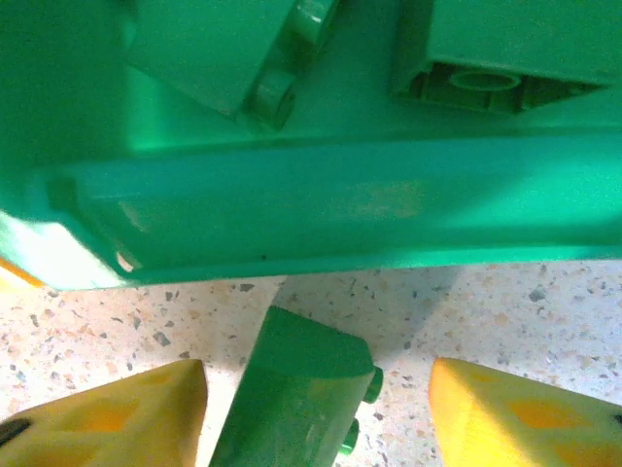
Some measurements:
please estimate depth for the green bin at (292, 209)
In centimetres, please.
5.6
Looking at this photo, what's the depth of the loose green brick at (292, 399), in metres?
0.074
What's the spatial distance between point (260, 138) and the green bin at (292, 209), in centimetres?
4.0
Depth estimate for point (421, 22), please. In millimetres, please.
61
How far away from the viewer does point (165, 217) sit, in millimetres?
55
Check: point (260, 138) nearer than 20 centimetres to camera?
Yes
